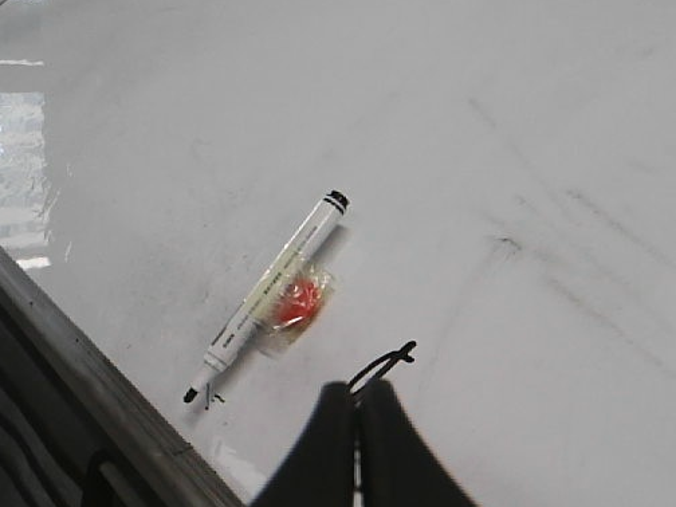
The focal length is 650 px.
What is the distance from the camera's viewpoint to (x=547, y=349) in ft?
0.977

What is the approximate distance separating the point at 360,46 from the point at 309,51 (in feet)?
0.148

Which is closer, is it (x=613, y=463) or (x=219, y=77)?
(x=613, y=463)

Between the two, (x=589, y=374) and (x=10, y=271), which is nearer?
(x=589, y=374)

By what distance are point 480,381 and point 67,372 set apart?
25.4cm

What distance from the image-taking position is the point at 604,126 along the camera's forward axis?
352 mm

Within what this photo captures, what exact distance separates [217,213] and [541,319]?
0.761 ft

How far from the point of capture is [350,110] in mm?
450

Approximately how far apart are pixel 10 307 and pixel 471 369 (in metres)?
0.338

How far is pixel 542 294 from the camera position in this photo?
0.314 meters

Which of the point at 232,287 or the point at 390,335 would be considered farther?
the point at 232,287

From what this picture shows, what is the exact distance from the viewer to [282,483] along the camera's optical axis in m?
0.080

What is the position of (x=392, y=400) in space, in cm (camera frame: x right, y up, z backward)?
(0.8, -2.3, -10.1)

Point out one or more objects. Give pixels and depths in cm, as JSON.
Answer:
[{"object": "marker", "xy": [267, 298], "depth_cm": 38.2}]

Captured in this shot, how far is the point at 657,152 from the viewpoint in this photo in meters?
0.329

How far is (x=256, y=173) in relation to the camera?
1.488 ft

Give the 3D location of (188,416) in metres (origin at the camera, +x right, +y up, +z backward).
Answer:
(-0.080, -0.087, -0.357)

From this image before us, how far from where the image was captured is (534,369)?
0.969ft
